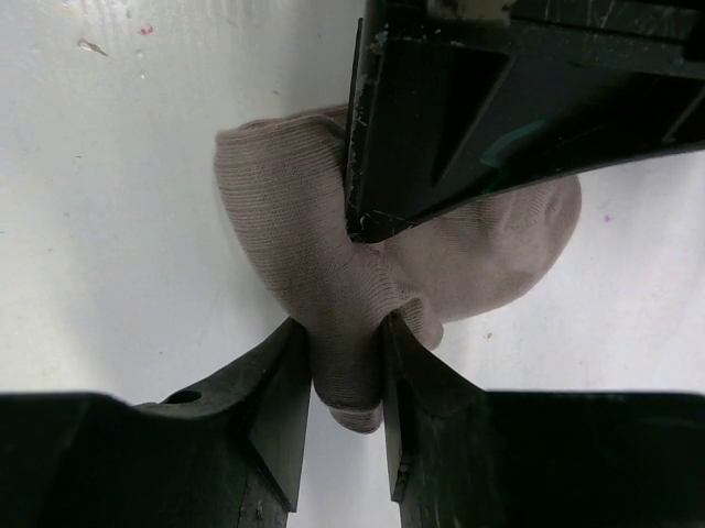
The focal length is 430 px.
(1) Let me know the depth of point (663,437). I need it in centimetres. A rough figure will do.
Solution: Looks like 3 centimetres.
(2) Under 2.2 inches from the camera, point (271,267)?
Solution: no
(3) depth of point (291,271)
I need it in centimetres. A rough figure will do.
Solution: That's 12 centimetres.
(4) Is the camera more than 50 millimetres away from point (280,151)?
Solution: yes
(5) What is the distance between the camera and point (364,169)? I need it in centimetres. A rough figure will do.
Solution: 10 centimetres or so.
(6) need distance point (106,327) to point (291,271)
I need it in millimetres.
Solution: About 74 millimetres.
